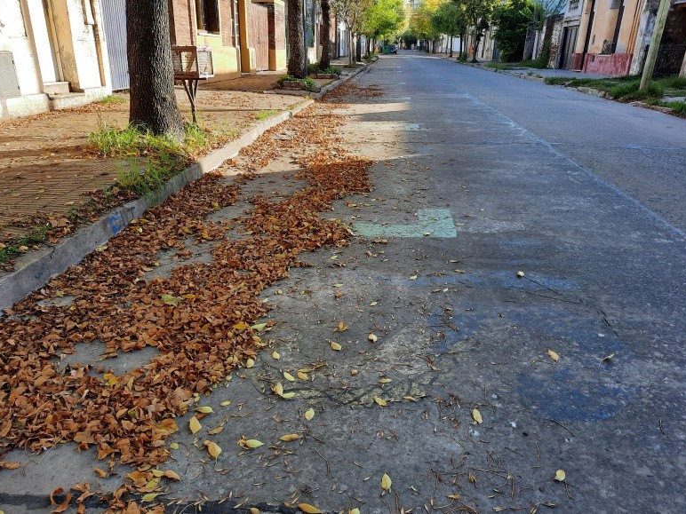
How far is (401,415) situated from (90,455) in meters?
1.39

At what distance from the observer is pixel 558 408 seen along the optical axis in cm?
242

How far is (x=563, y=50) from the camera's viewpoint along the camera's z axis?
35963 millimetres

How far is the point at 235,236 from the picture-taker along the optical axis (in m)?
4.65

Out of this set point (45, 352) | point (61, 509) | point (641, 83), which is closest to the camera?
point (61, 509)

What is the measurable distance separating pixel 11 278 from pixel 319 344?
2.13 m

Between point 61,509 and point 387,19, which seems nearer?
point 61,509

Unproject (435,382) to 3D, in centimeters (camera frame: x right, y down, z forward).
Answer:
(49, 66, 262)

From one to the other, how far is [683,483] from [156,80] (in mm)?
7336

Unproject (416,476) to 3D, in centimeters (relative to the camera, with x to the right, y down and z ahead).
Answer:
(30, 90, 206)

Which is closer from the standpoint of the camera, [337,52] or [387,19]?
[387,19]

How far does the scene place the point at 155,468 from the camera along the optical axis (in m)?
2.08

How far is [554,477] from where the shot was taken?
2.04 metres

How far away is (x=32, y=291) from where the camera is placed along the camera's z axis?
11.6 ft

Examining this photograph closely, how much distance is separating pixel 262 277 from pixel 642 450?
2.57m

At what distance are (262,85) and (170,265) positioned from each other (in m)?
15.4

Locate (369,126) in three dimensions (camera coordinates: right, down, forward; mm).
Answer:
(570, -2843, 10885)

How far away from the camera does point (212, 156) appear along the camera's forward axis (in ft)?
23.5

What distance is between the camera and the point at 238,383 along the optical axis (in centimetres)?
262

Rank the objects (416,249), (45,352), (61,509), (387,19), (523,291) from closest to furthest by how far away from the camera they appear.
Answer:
(61,509)
(45,352)
(523,291)
(416,249)
(387,19)

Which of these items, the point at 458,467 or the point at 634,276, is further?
the point at 634,276

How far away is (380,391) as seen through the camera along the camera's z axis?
2561mm

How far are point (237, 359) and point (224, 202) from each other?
3.15 meters
